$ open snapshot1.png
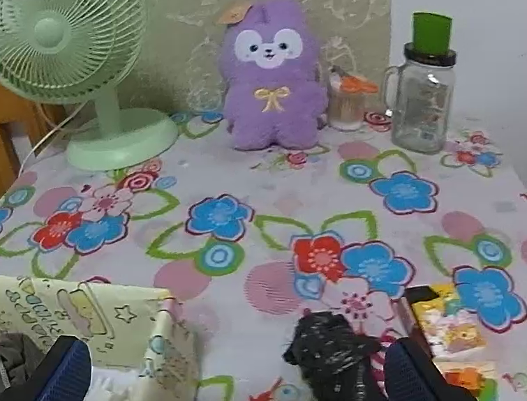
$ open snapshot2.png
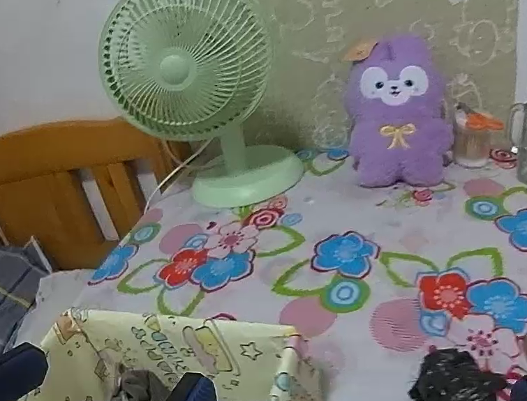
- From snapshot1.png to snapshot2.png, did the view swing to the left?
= yes
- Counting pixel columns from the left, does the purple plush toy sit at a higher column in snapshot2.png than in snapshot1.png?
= yes
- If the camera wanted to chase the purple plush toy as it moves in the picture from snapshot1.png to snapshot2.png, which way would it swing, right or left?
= right
